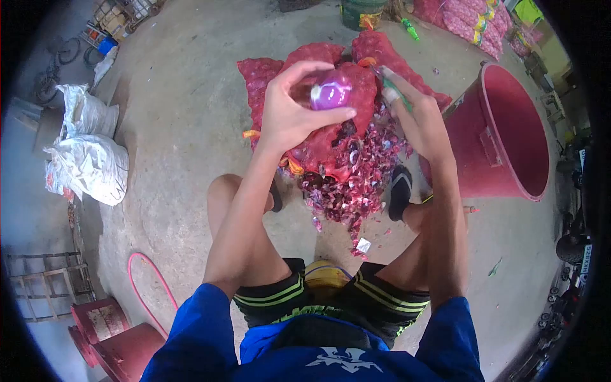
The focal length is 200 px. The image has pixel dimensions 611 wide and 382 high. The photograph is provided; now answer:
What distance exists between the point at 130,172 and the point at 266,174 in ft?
4.542

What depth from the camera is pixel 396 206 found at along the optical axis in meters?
0.760

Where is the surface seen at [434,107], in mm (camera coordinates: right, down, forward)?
(206, -128, 225)

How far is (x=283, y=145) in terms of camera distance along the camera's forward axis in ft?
0.839

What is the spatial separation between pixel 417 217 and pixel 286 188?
21.56 inches

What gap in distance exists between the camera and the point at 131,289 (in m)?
0.935

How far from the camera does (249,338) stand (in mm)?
390

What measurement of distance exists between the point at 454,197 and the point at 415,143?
106mm

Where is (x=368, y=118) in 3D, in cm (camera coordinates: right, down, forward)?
(30.2, -31.5, 76.7)

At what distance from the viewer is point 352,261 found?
31.25 inches

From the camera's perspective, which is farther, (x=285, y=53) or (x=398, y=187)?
(x=285, y=53)

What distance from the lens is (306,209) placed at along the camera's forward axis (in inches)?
32.96

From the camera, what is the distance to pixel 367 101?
70.1cm

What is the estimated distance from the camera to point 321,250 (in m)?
0.817

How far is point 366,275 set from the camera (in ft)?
1.487

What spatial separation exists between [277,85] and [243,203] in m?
0.172

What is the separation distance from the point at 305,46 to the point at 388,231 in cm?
88.2

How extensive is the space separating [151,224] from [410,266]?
125.9 cm

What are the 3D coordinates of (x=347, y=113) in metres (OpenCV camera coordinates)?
(0.064, -0.102, 0.238)
